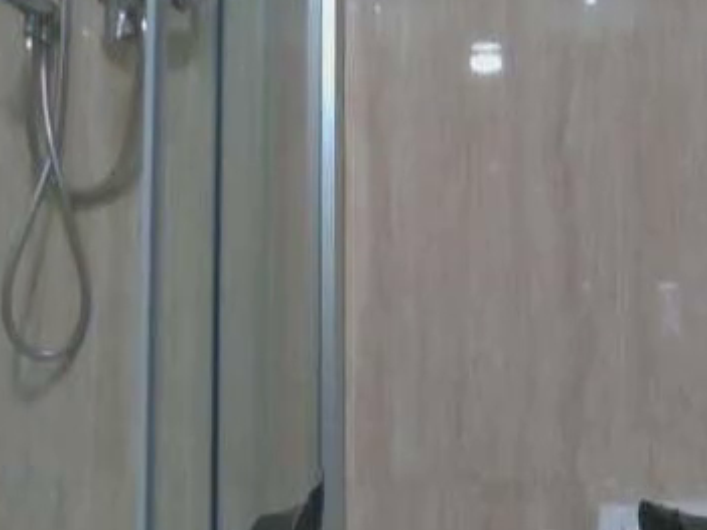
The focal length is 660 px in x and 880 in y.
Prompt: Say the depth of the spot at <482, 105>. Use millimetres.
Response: ~1013 millimetres

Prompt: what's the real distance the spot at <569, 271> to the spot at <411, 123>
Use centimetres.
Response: ~30.0 centimetres

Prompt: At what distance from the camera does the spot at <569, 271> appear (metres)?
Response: ~0.943 metres

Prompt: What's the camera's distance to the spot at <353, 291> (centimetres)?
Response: ~101.3 centimetres

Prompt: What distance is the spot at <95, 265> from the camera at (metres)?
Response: ~1.074 metres

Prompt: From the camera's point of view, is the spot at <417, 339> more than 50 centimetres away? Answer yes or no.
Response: yes

